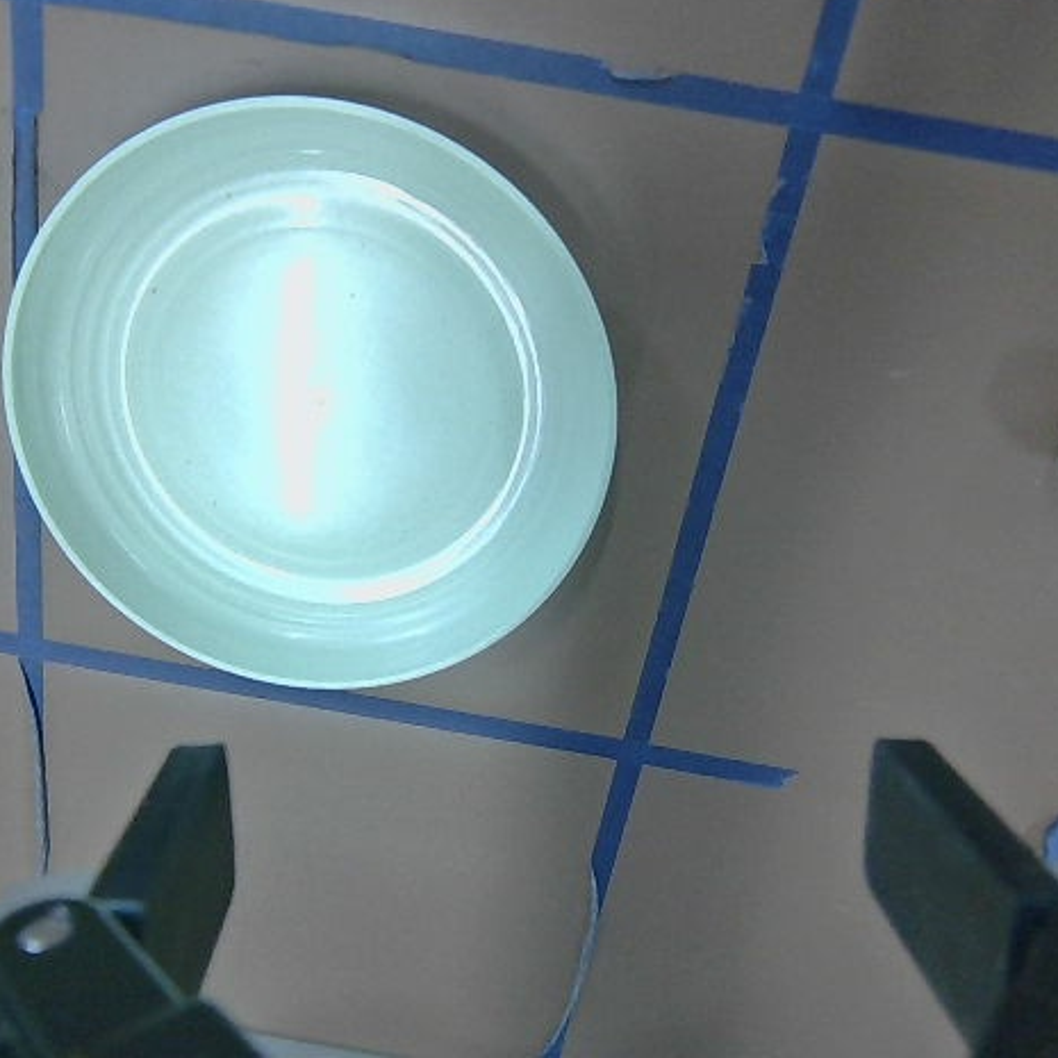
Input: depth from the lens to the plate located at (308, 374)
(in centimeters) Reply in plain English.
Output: The distance from the camera to the plate located at (308, 374) is 35.7 cm.
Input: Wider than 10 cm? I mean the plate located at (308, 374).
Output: yep
